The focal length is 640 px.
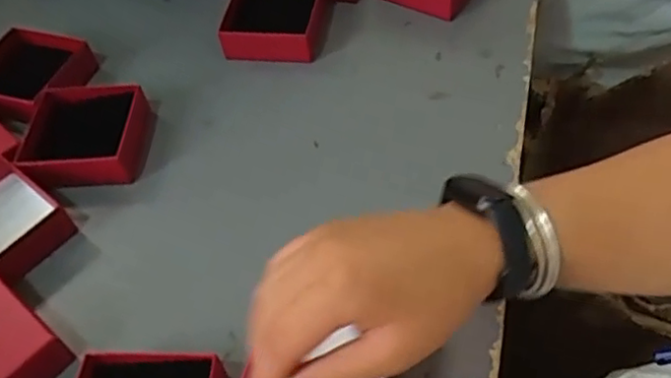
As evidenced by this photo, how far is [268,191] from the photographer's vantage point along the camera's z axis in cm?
53.4

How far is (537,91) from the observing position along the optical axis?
82.5cm

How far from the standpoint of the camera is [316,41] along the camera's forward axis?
2.049 feet

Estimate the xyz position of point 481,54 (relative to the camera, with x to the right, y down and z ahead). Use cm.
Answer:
(13.8, -12.7, 60.3)

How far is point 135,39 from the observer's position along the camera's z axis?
67.9 cm

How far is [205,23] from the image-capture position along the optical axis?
0.675 metres

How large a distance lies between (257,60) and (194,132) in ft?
0.325

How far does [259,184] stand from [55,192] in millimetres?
172

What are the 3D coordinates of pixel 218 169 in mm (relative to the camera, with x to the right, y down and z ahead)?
(-99, -16, 546)

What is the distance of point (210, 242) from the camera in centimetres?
50.6

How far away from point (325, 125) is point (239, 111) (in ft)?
0.269

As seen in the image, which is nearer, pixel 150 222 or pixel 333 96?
pixel 150 222

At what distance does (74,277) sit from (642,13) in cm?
77.2

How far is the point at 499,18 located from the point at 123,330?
0.452 m

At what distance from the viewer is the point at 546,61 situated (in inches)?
35.49

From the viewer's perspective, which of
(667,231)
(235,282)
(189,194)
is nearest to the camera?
(667,231)

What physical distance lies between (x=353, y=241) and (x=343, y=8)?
0.438 meters

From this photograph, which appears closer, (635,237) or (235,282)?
(635,237)

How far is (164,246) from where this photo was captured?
0.507m

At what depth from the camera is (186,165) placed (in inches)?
21.80

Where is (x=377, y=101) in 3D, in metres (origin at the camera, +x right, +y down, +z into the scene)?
(0.038, -0.078, 0.575)

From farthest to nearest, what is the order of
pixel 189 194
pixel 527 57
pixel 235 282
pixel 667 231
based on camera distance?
pixel 527 57 > pixel 189 194 > pixel 235 282 > pixel 667 231

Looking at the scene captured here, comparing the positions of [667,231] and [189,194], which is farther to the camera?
[189,194]
